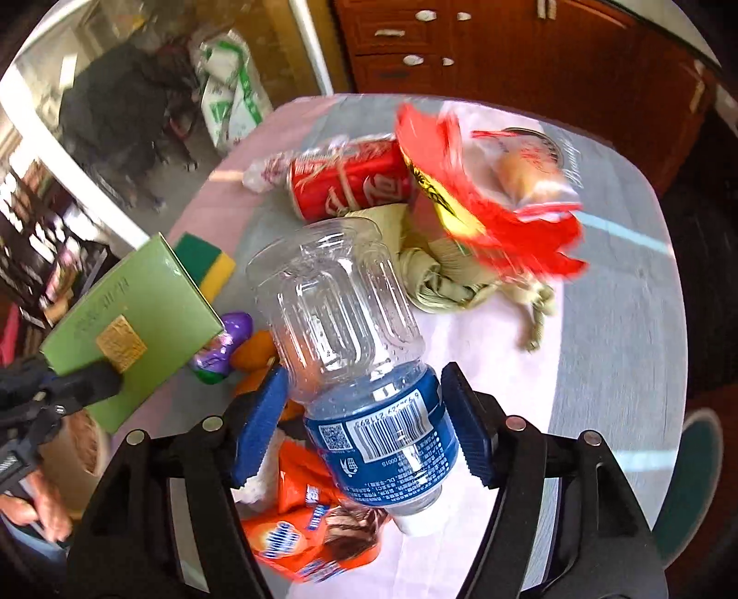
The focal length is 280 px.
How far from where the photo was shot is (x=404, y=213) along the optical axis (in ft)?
0.58

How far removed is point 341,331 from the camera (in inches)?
3.83

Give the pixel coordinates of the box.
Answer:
[138, 314]

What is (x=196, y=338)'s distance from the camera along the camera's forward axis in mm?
122

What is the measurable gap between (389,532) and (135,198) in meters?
1.99

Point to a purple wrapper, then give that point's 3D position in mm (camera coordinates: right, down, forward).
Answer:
(226, 346), at (-106, 38, 196)

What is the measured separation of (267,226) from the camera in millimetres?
255

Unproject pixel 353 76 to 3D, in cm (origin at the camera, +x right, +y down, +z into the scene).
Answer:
(-5.9, -112.1, 112.5)

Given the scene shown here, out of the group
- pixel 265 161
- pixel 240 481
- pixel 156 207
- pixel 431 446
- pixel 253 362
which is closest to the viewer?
pixel 240 481

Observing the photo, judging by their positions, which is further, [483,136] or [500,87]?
[500,87]

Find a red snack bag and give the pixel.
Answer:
(485, 207)

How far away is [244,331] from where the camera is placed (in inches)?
8.20

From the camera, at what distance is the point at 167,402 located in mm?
198

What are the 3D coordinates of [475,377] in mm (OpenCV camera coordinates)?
(72, 53, 169)

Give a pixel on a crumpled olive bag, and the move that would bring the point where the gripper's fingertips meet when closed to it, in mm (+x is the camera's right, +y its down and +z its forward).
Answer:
(442, 272), offset (45, -51, 34)

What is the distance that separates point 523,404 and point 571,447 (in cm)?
10.2

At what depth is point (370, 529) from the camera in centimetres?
13.6

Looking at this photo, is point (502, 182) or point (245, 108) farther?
point (245, 108)

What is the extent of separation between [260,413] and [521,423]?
0.276 feet

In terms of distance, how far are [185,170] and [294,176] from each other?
1643 millimetres

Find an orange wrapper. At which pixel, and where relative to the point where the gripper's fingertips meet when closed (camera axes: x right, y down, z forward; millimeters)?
[300,529], offset (-43, 116, 6)

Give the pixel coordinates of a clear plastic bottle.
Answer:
[341,314]

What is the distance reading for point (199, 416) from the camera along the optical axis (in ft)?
0.62
